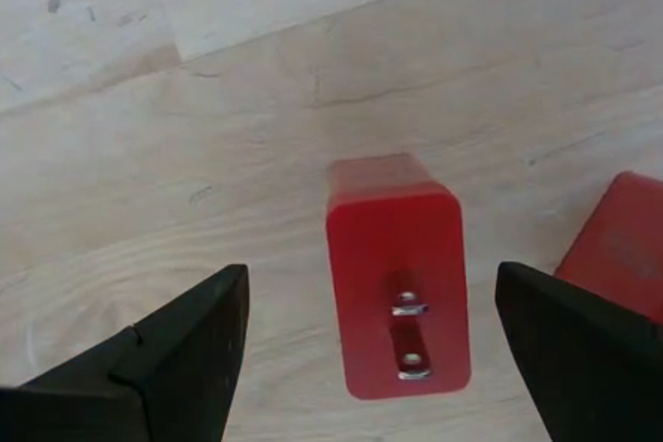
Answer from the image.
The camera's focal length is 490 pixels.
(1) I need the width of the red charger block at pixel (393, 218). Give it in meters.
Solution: It measures about 0.026 m.
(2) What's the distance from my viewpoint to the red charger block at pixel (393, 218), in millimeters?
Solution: It's 96 mm away.
